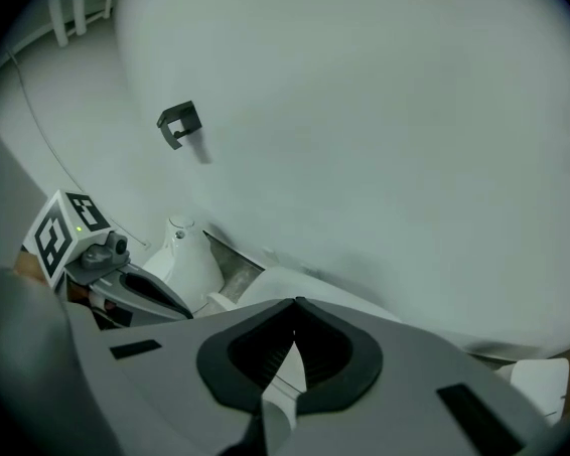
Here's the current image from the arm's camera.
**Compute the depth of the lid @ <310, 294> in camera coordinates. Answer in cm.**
~29.0 centimeters

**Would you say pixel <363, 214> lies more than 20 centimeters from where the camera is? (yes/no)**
yes

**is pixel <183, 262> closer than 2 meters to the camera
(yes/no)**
yes

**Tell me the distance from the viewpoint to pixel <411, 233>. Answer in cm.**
~24.9 centimeters

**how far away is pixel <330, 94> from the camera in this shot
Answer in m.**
~0.185 meters

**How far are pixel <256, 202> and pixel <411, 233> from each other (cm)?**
~47.4 centimeters

